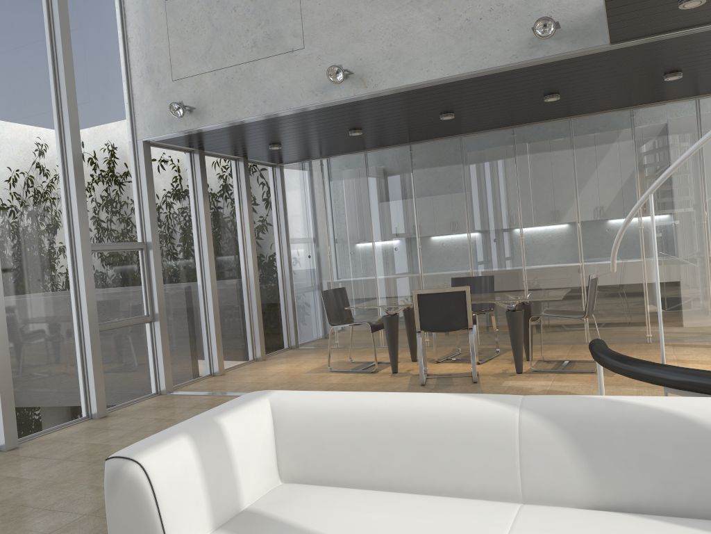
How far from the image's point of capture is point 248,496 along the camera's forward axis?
7.93 ft

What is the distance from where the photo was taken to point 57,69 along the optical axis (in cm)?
564

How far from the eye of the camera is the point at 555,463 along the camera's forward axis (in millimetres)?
2159

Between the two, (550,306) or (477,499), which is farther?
(550,306)

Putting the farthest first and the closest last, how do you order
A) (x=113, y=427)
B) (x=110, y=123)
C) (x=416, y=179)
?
(x=416, y=179) → (x=110, y=123) → (x=113, y=427)

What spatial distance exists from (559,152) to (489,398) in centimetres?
567

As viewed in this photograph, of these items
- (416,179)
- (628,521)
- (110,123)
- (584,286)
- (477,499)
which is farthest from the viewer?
(416,179)

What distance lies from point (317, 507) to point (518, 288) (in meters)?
5.81

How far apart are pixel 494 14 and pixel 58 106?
394 cm

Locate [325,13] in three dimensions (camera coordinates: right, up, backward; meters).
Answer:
(-0.26, 2.26, -5.50)

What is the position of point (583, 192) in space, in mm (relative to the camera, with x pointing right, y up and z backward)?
(2705, 885, -7301)

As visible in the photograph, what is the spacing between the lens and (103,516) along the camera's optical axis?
3376 mm

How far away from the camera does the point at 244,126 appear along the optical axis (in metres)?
6.24

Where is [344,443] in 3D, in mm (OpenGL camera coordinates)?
(-44, -715, -2501)

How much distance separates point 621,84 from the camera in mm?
5861

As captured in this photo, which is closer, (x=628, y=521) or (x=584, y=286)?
(x=628, y=521)

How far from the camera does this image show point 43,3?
5.60 m

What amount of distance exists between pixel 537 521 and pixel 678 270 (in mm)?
5812

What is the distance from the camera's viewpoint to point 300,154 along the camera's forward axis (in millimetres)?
8198

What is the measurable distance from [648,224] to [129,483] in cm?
653

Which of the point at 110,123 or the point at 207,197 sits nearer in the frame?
the point at 110,123

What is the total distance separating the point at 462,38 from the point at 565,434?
12.3ft

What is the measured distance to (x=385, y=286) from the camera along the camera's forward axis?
841 centimetres
